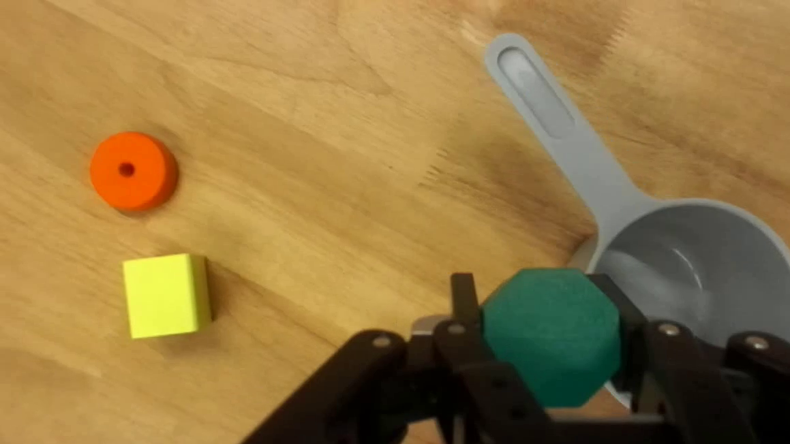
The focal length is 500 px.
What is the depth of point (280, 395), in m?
0.244
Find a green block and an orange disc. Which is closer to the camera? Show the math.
Green block: pixel (549, 314), depth ≈ 13.5 cm
Orange disc: pixel (134, 172), depth ≈ 23.2 cm
Compare the depths: 13.5 < 23.2
Closer: green block
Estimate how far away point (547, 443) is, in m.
0.079
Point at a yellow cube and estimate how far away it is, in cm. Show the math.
Pixel: (165, 280)
Edge pixels: (163, 256), (171, 334)
Apparent size = √((171 − 163)² + (334 − 256)²) = 78 px
Actual size ≈ 3.3 cm
Distance from the camera = focal length × actual size ÷ apparent size = 500 × 3.3 ÷ 78 = 21.2 cm
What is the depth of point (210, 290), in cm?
24.3
